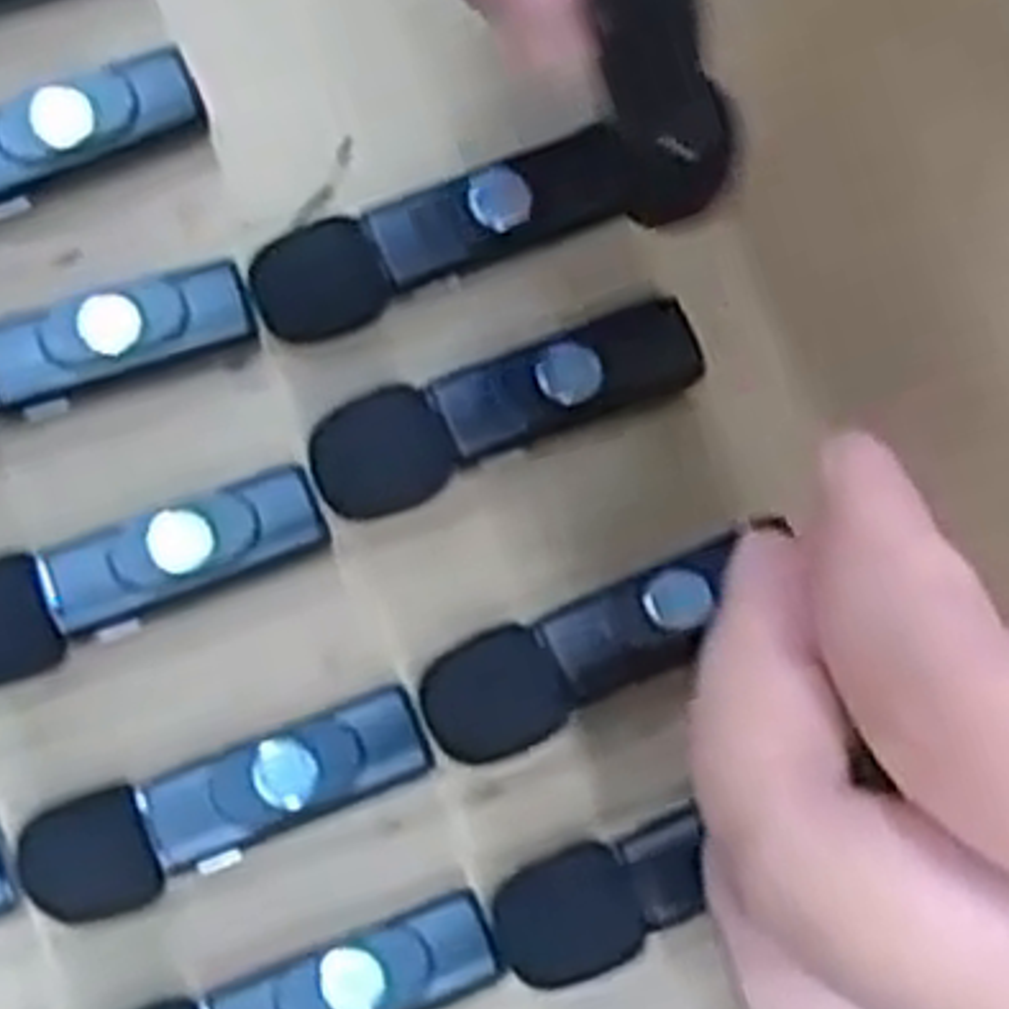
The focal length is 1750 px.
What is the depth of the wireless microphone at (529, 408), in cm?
28.7
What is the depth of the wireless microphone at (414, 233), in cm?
29.1
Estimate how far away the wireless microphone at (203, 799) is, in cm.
27.4
